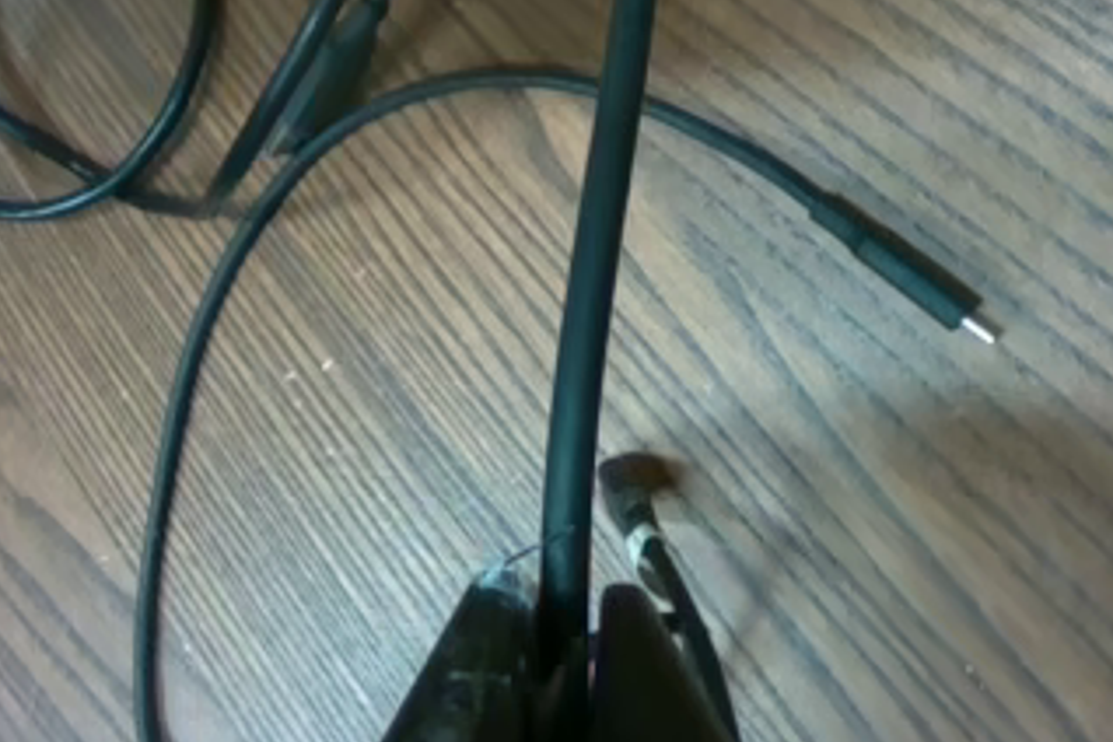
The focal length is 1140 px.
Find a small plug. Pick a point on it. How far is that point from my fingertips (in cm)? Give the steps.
Where the fingertips would meet: at (583, 642), depth ≈ 9.5 cm
Small plug: at (880, 246), depth ≈ 21.1 cm
Ahead = object depth - fingertip depth = 21.1 - 9.5 = 11.6 cm
Right of the fingertips ≈ 5.5 cm
Down from the fingertips ≈ -3.1 cm
Straight-line distance = √(ahead² + right² + down²) = √(11.6² + 5.5² + (-3.1)²) = 13.2 cm
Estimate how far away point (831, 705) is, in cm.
21.5
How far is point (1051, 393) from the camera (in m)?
0.20
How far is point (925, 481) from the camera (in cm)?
21.1
